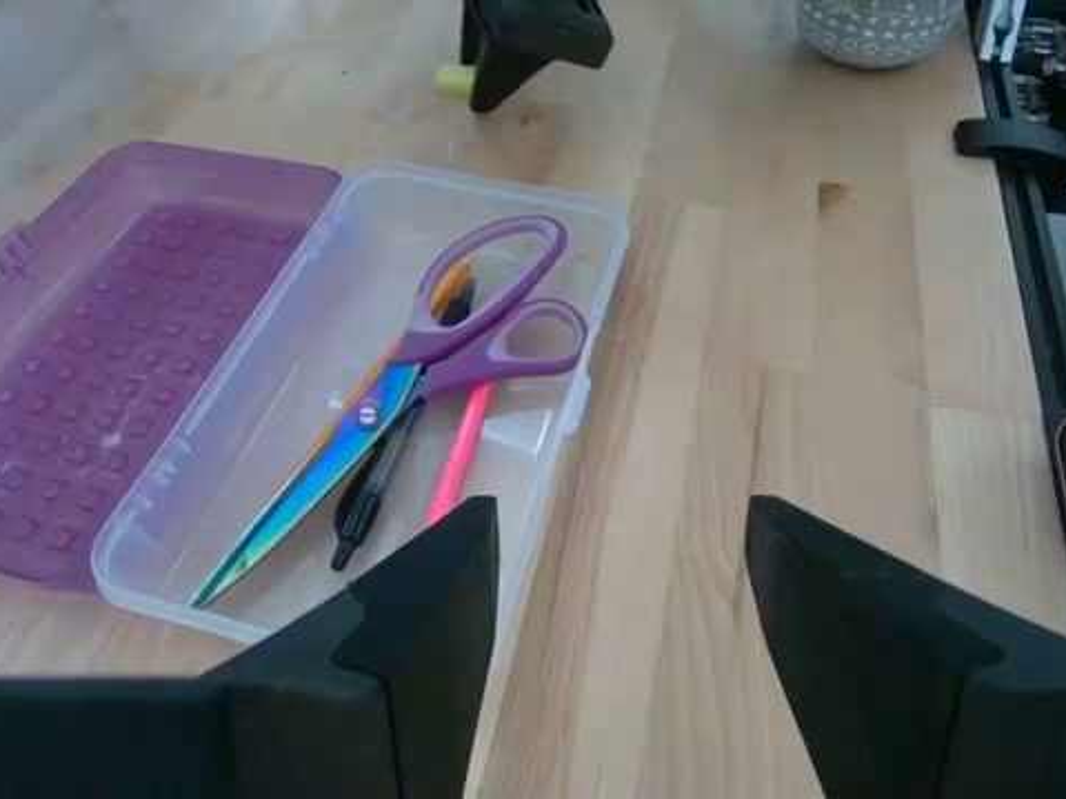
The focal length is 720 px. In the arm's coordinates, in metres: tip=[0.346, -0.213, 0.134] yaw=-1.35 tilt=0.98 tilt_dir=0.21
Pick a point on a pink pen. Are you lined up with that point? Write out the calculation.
Pink pen: at (460, 449)
Spot straight below the gripper: (588, 737)
Gap right in the image ≈ -0.047 m
Gap up in the image ≈ 0.103 m
Image right, in the arm's axes = (cos(yaw), sin(yaw)) = (cos(-1.35), sin(-1.35)) = (0.219, -0.976)
Image up, in the arm's axes = (-sin(yaw), cos(yaw)) = (0.976, 0.219)
Move = gap right × image right + gap up × image up = -0.047 × (0.219, -0.976) + 0.103 × (0.976, 0.219) = (0.090, 0.068) m
Goal = tip + move = (0.346, -0.213) + (0.090, 0.068) = (0.436, -0.145) m
Distance to move = √(0.090² + 0.068²) = 0.113 m
Lined up (within 0.02 m)? 0.113 ≥ 0.02, so no
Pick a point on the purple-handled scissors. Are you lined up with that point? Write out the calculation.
Purple-handled scissors: at (427, 380)
Spot straight below the gripper: (588, 737)
Gap right in the image ≈ -0.061 m
Gap up in the image ≈ 0.127 m
Image right, in the arm's axes = (cos(yaw), sin(yaw)) = (cos(-1.35), sin(-1.35)) = (0.219, -0.976)
Image up, in the arm's axes = (-sin(yaw), cos(yaw)) = (0.976, 0.219)
Move = gap right × image right + gap up × image up = -0.061 × (0.219, -0.976) + 0.127 × (0.976, 0.219) = (0.111, 0.087) m
Goal = tip + move = (0.346, -0.213) + (0.111, 0.087) = (0.457, -0.126) m
Distance to move = √(0.111² + 0.087²) = 0.141 m
Lined up (within 0.02 m)? 0.141 ≥ 0.02, so no
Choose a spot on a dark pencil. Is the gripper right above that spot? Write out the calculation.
Dark pencil: at (360, 489)
Spot straight below the gripper: (588, 737)
Gap right in the image ≈ -0.082 m
Gap up in the image ≈ 0.083 m
Image right, in the arm's axes = (cos(yaw), sin(yaw)) = (cos(-1.35), sin(-1.35)) = (0.219, -0.976)
Image up, in the arm's axes = (-sin(yaw), cos(yaw)) = (0.976, 0.219)
Move = gap right × image right + gap up × image up = -0.082 × (0.219, -0.976) + 0.083 × (0.976, 0.219) = (0.063, 0.098) m
Goal = tip + move = (0.346, -0.213) + (0.063, 0.098) = (0.409, -0.115) m
Distance to move = √(0.063² + 0.098²) = 0.117 m
Lined up (within 0.02 m)? 0.117 ≥ 0.02, so no
